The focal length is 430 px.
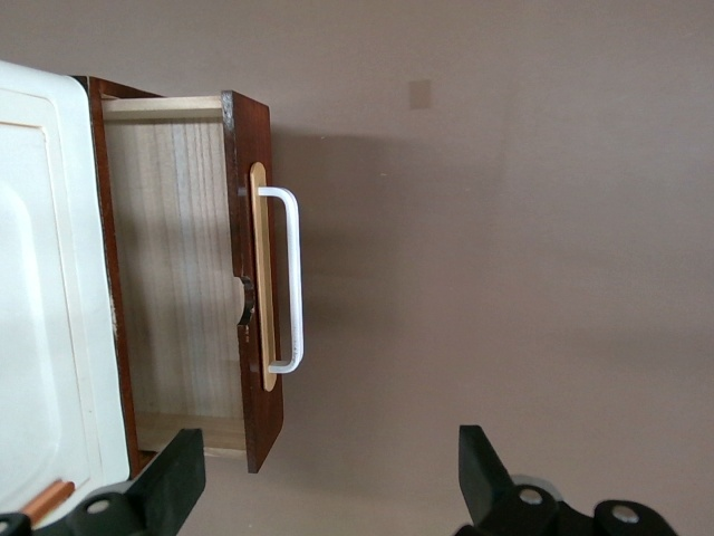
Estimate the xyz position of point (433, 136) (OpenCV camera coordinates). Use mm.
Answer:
(80, -150, 473)

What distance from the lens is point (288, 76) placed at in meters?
0.487

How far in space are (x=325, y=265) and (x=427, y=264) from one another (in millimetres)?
124

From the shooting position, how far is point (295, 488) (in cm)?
61.9

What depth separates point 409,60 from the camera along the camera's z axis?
1.506 feet

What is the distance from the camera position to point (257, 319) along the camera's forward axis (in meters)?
0.387

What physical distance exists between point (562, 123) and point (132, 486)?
0.481 meters

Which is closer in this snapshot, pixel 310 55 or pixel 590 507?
pixel 310 55

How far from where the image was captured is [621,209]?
1.506ft

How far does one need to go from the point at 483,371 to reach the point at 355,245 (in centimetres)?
22.0

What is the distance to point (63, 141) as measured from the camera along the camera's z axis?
0.991ft

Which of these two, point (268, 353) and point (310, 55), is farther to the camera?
point (310, 55)

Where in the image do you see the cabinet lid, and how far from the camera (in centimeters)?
(51, 279), 30.1 centimeters

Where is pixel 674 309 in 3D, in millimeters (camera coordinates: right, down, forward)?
(347, 40, 475)

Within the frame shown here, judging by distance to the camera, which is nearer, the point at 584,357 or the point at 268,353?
the point at 268,353

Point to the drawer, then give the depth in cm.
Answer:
(177, 279), 41.4 cm

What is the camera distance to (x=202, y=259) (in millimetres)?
406

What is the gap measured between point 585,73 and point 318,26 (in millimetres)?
283

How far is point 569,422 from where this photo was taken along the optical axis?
0.526 m
